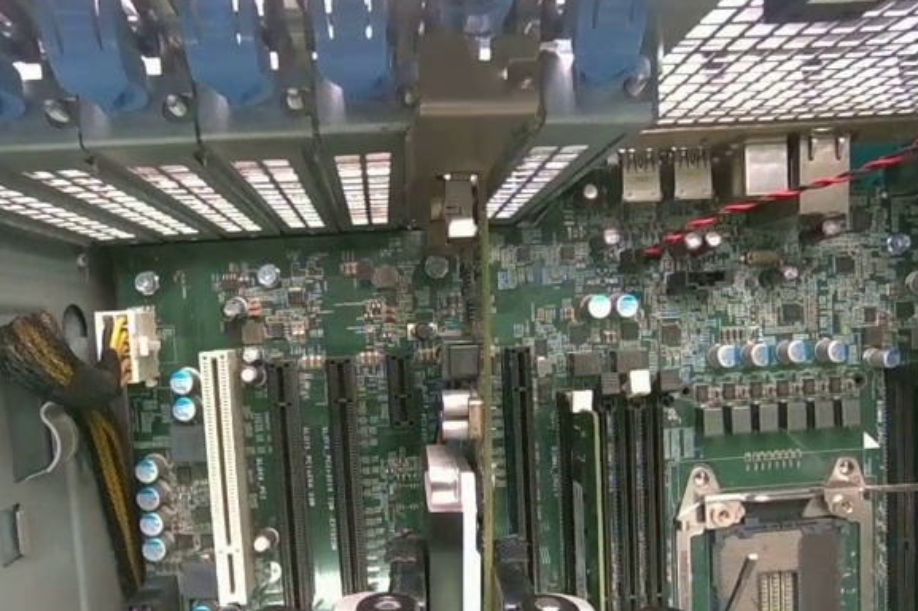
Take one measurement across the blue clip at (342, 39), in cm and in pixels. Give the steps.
Real size ~ 1.2 cm
Opposite edges: (316, 41), (389, 36)
Size in the image = sqrt((389 - 316)**2 + (41 - 36)**2) = 73 px
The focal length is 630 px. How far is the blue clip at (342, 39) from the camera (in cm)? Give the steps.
Distance = focal length * real size / size in the image = 630 * 1.2 / 73 = 10.4 cm
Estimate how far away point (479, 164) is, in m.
0.13
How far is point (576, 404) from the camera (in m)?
0.21
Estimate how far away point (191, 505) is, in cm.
22.0
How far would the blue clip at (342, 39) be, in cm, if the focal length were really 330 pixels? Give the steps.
Distance = focal length * real size / size in the image = 330 * 1.2 / 73 = 5.4 cm
